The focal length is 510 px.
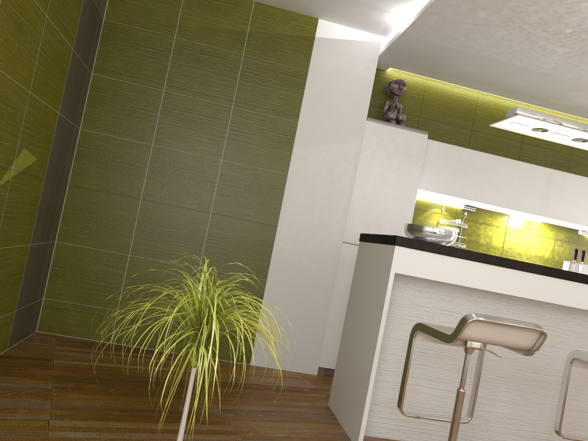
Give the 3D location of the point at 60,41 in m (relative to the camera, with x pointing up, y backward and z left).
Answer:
(1.04, -2.96, 1.36)

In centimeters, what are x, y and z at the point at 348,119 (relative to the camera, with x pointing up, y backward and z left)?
(81, -405, -43)

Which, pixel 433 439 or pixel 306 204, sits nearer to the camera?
pixel 433 439

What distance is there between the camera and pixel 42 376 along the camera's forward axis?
2.80 metres

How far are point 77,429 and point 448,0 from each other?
315 cm

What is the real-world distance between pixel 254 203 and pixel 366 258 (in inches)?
45.4

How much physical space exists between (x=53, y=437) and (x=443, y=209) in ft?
11.8

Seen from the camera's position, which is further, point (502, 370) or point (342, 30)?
point (342, 30)

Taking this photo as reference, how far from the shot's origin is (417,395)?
9.60 ft

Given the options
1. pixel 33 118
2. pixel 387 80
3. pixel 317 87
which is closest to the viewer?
pixel 33 118

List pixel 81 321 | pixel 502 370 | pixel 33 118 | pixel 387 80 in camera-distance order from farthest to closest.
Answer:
pixel 387 80
pixel 81 321
pixel 502 370
pixel 33 118

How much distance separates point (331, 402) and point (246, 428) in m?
0.78

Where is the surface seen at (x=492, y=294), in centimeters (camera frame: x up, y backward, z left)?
(-44, -301, -117)

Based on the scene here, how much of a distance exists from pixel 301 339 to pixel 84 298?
1650mm

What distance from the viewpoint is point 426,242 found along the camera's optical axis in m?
2.72

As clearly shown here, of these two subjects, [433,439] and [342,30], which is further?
[342,30]

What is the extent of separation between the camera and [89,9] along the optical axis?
338 cm

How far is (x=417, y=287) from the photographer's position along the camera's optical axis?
115 inches

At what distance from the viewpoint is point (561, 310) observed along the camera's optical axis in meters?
3.08

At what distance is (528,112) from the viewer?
314 cm

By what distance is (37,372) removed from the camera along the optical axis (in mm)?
2840

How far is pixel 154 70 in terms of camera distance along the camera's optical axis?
3.80 metres

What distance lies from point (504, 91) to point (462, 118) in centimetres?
42
